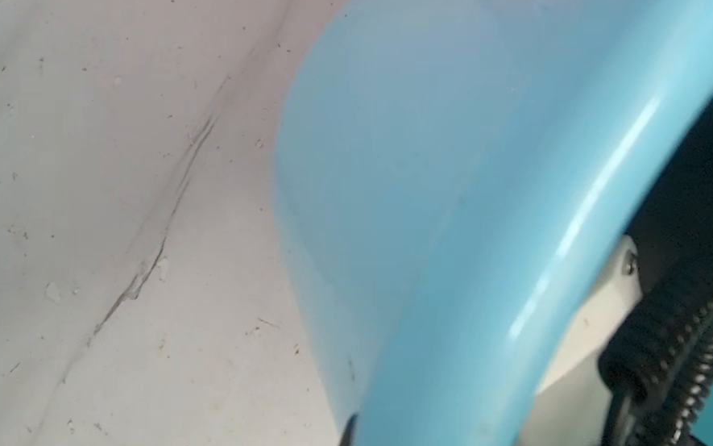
The estimated depth of the surface at (100, 150) from the camera is 30.2 centimetres.
In camera coordinates, the surface at (84, 151) has a depth of 30.3 centimetres.
The depth of the surface at (101, 194) is 30.2 centimetres.
A string stretched from the surface at (143, 285) to the surface at (5, 166) would measure 9.4 centimetres.
The surface at (252, 246) appears at a camera distance of 29.7 centimetres.
The camera sees the surface at (231, 86) at a depth of 29.9 centimetres.
The depth of the surface at (5, 166) is 30.5 centimetres.
The surface at (143, 285) has a depth from the camera of 30.0 centimetres.
